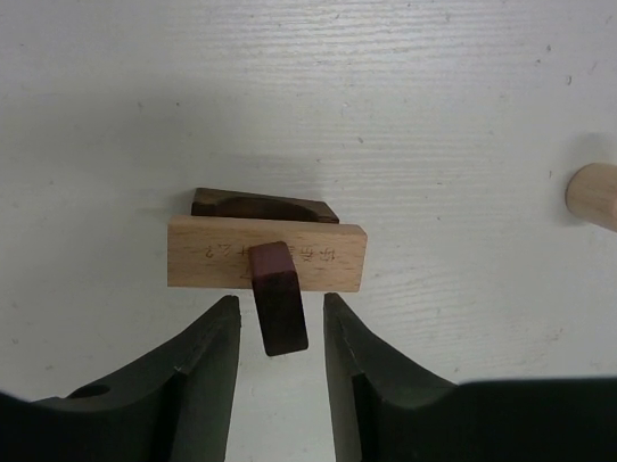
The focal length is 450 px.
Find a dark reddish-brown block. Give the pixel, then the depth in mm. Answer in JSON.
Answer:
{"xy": [274, 294], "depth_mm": 141}

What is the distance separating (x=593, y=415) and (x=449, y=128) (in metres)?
0.19

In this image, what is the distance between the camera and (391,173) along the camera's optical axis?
21.3 centimetres

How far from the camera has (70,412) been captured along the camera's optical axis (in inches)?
1.62

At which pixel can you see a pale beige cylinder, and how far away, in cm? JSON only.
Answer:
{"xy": [611, 198], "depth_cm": 20.6}

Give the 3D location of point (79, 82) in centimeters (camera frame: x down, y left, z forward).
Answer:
(-6.0, 9.2, 18.0)

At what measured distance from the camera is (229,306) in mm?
129

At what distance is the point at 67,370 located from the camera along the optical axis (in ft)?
0.71

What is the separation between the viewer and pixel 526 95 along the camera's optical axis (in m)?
0.21

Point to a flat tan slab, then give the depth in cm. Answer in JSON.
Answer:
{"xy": [215, 255], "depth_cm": 16.6}

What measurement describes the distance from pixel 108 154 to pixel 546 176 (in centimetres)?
20.8

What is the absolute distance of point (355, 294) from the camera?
0.23 metres

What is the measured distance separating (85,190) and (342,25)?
130 millimetres

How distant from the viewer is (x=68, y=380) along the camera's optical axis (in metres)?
0.22

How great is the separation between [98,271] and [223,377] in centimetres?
12.0

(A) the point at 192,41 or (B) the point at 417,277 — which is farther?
(B) the point at 417,277

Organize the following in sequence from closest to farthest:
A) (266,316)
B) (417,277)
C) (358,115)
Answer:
1. (266,316)
2. (358,115)
3. (417,277)

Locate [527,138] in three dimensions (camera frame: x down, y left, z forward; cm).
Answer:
(-4.5, -10.5, 21.9)

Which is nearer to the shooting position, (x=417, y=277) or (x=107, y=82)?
(x=107, y=82)

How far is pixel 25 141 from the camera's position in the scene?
18.3cm
